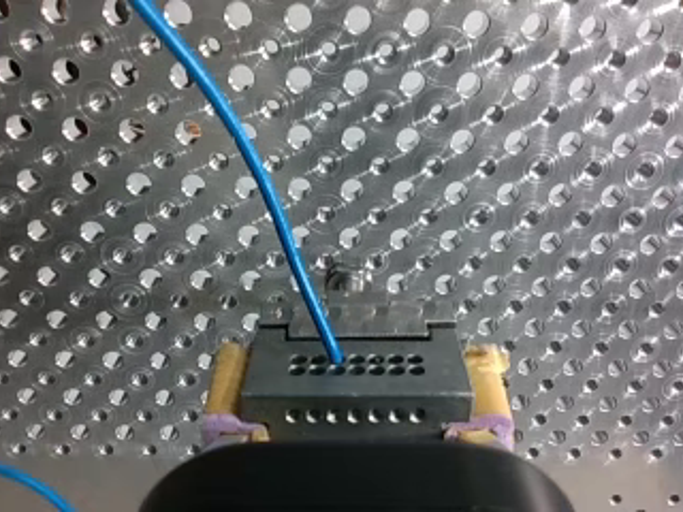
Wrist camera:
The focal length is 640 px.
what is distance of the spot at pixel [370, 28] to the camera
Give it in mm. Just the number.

221

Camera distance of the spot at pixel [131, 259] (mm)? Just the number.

259

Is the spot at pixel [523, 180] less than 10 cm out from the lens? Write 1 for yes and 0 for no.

0

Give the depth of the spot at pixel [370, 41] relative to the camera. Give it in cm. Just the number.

22.3

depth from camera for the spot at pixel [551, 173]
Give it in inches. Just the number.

9.6

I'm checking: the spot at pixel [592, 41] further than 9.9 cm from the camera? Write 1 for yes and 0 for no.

1

